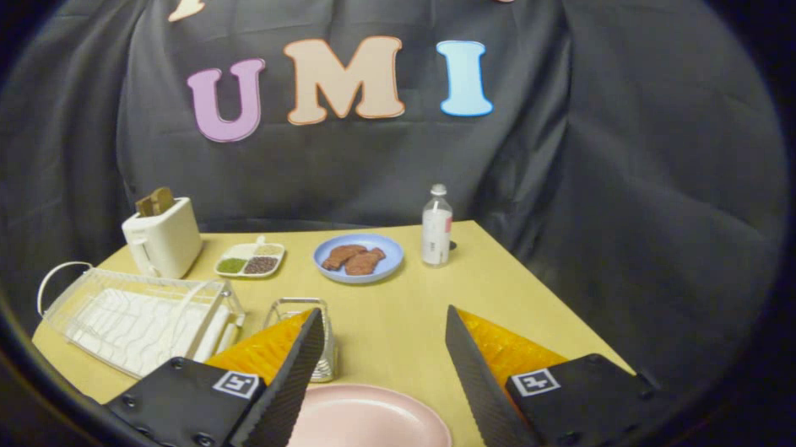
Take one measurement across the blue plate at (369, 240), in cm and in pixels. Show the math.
Real size: about 21.1 cm
Edge pixels: (313, 258), (403, 258)
Size in pixels = 403 - 313 = 90 px
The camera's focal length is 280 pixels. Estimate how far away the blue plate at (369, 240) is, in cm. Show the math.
Distance = focal length * real size / size in pixels = 280 * 21.1 / 90 = 65.6 cm
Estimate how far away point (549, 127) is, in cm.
81.6
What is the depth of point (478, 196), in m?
0.913
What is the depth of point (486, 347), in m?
0.095
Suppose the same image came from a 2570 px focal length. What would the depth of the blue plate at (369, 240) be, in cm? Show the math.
Distance = focal length * real size / size in pixels = 2570 * 21.1 / 90 = 602.5 cm
